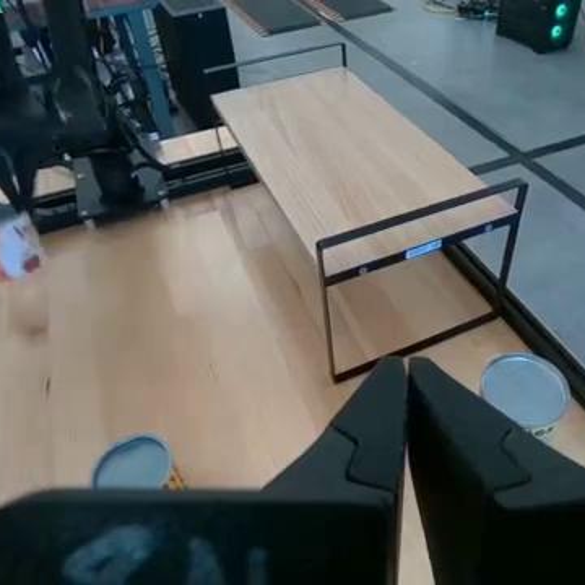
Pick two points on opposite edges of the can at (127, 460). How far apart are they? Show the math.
Actual span ~ 6.0 cm
Edge pixels: (100, 459), (173, 462)
Span in pixels = sqrt((173 - 100)**2 + (462 - 459)**2) = 73 px
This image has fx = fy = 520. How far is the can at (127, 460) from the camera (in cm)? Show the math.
Depth = focal length * actual span / span in pixels = 520 * 6.0 / 73 = 42.7 cm
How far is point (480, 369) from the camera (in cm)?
54.1
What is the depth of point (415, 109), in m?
2.882
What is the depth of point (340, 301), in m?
0.619
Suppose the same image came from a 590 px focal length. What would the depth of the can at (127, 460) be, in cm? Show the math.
Depth = focal length * actual span / span in pixels = 590 * 6.0 / 73 = 48.5 cm
